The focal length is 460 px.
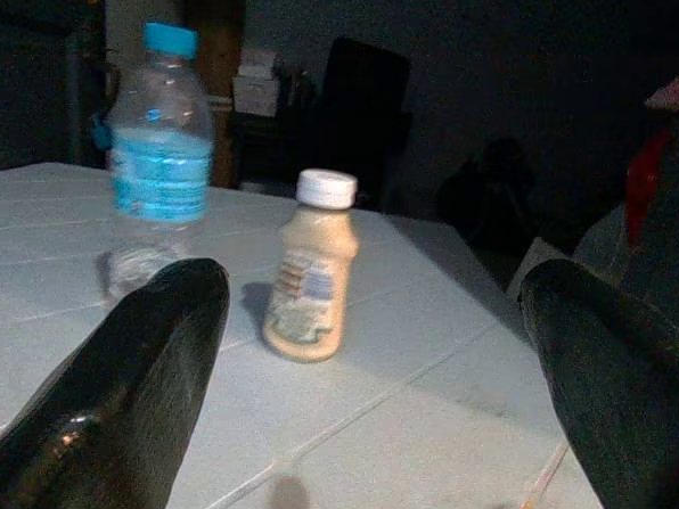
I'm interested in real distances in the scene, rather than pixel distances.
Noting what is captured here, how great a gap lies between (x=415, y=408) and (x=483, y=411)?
0.050 meters

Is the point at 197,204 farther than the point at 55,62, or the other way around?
the point at 55,62

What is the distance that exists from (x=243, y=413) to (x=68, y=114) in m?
0.847

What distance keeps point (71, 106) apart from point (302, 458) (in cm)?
89.6

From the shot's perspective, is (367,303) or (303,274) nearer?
(303,274)

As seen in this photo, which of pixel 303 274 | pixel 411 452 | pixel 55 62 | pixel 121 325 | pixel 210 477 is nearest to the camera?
pixel 121 325

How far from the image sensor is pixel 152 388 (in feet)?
0.206

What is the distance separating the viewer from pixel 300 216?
0.313m

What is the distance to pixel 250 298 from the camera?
41.6 centimetres

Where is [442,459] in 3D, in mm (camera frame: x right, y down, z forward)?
(60, 119, 268)

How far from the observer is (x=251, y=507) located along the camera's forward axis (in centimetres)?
21.6

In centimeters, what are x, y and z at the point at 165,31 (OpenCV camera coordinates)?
(-11.1, -14.3, 29.4)

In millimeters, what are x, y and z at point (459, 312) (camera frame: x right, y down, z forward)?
(124, 60, 478)

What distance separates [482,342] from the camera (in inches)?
16.63

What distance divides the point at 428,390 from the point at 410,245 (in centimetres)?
37.0

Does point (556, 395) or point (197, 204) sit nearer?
point (556, 395)

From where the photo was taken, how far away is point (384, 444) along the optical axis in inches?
10.73

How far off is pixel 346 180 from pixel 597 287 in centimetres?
24.5

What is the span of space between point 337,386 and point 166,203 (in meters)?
0.171

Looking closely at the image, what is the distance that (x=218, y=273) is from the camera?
0.309ft

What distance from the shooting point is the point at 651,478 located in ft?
0.209

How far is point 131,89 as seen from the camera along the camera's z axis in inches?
11.24

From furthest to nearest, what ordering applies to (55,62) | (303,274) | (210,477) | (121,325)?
(55,62) > (303,274) > (210,477) > (121,325)
